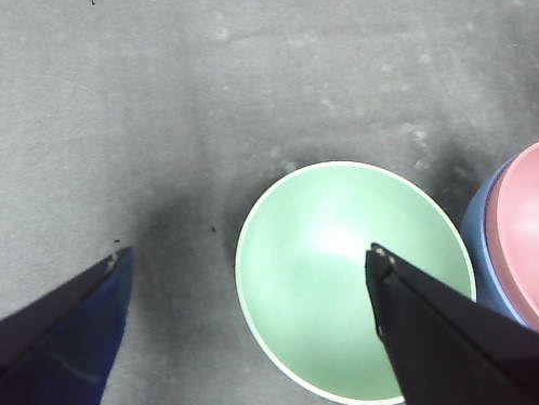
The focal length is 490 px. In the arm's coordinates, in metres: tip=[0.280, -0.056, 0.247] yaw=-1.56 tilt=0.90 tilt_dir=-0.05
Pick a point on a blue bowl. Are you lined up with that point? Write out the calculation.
Blue bowl: pixel (491, 296)
Spot straight below the gripper: (226, 382)
Gap right in the image ≈ 0.164 m
Gap up in the image ≈ 0.042 m
Image right, in the arm's axes = (cos(yaw), sin(yaw)) = (cos(-1.56), sin(-1.56)) = (0.011, -1.000)
Image up, in the arm's axes = (-sin(yaw), cos(yaw)) = (1.000, 0.011)
Move = gap right · image right + gap up · image up = 0.164 · (0.011, -1.000) + 0.042 · (1.000, 0.011) = (0.044, -0.164) m
Goal = tip + move = (0.280, -0.056) + (0.044, -0.164) = (0.324, -0.220) m
Length of the move = √(0.044² + (-0.164)²) = 0.170 m
Lined up (within 0.02 m)? 0.170 ≥ 0.02, so no
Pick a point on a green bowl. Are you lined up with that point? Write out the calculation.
Green bowl: pixel (309, 232)
Spot straight below the gripper: (226, 382)
Gap right in the image ≈ 0.060 m
Gap up in the image ≈ 0.102 m
Image right, in the arm's axes = (cos(yaw), sin(yaw)) = (cos(-1.56), sin(-1.56)) = (0.011, -1.000)
Image up, in the arm's axes = (-sin(yaw), cos(yaw)) = (1.000, 0.011)
Move = gap right · image right + gap up · image up = 0.060 · (0.011, -1.000) + 0.102 · (1.000, 0.011) = (0.103, -0.059) m
Goal = tip + move = (0.280, -0.056) + (0.103, -0.059) = (0.383, -0.115) m
Length of the move = √(0.103² + (-0.059)²) = 0.119 m
Lined up (within 0.02 m)? 0.119 ≥ 0.02, so no
